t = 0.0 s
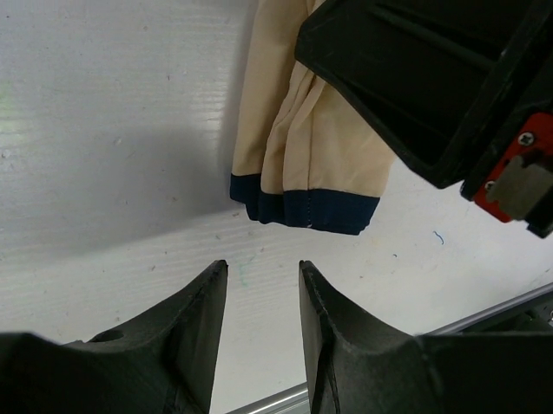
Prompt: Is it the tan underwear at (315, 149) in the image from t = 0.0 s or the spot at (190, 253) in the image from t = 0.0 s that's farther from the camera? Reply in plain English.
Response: The spot at (190, 253) in the image from t = 0.0 s, it's more distant.

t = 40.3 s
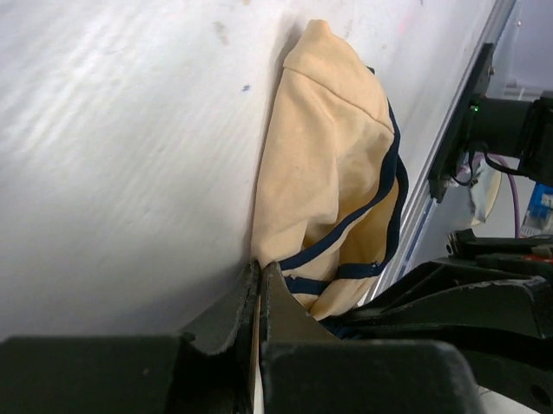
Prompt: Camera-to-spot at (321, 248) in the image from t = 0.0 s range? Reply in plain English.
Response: The depth is 218 mm.

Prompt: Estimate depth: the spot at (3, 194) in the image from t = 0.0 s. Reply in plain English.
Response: 129 mm from the camera.

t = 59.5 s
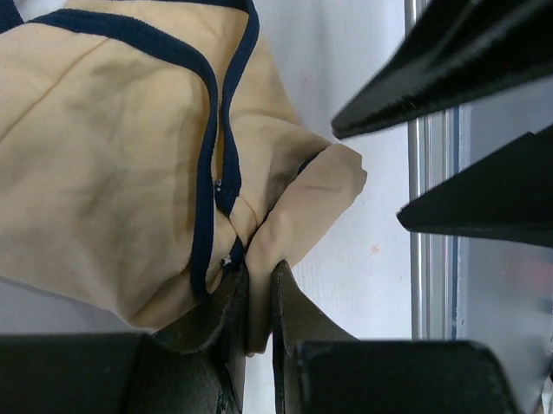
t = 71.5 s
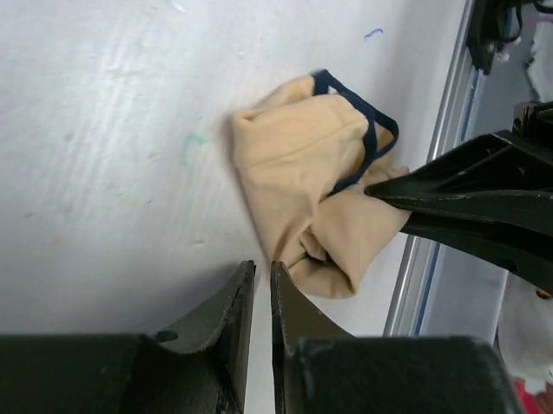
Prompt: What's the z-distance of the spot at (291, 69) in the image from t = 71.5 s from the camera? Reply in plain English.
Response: It's roughly 158 mm from the lens.

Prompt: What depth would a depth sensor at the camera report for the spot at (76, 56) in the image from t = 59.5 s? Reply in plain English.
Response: 86 mm from the camera.

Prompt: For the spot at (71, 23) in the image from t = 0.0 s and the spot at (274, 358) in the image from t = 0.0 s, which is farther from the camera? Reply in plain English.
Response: The spot at (274, 358) in the image from t = 0.0 s is further.

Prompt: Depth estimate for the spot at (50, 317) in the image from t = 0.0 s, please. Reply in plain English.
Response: That's 162 mm.

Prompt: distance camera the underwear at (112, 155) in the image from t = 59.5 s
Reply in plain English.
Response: Maybe 100 mm.

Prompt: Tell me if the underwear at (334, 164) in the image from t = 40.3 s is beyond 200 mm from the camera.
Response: no

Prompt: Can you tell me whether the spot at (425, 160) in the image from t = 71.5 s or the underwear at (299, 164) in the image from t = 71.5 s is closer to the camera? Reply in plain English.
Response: The underwear at (299, 164) in the image from t = 71.5 s is closer.

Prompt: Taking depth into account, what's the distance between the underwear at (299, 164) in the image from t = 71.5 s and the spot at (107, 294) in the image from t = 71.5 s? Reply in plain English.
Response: It's about 87 mm.

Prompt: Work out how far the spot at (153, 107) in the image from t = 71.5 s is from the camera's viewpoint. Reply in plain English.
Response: That's 113 mm.

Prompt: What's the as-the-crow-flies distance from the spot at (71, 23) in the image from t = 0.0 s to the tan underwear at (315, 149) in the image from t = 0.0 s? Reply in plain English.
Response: The distance is about 96 mm.

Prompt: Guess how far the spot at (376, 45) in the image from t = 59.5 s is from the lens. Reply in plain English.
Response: The depth is 206 mm.

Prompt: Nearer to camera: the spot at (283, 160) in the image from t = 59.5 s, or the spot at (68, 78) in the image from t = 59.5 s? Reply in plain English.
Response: The spot at (68, 78) in the image from t = 59.5 s is closer.

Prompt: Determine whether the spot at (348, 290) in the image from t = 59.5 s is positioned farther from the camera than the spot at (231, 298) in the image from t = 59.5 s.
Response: yes

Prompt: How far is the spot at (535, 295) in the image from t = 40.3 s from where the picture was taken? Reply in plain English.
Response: About 126 mm from the camera.

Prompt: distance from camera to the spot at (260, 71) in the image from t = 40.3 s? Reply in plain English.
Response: Around 122 mm.

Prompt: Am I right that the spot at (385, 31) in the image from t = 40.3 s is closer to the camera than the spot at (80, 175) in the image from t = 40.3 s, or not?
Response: no

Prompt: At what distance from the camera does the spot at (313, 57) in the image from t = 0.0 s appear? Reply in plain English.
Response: The depth is 110 mm.

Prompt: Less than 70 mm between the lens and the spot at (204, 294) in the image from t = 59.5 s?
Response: no

